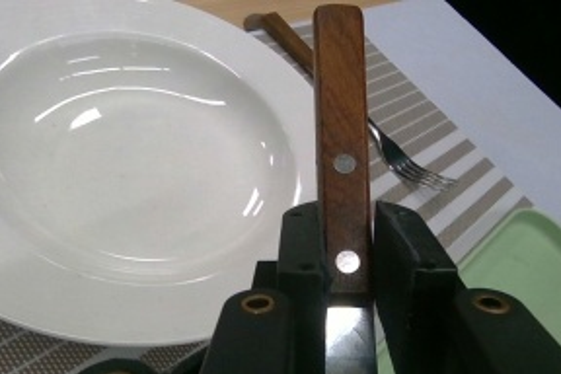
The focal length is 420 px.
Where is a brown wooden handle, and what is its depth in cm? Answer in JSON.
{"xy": [339, 71], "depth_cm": 10.6}
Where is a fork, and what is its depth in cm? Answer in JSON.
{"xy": [267, 22], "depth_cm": 34.0}
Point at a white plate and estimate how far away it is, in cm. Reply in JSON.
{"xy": [104, 141], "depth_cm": 22.7}
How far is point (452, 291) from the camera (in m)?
0.07
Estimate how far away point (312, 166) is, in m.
0.24
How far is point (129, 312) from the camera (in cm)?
16.4
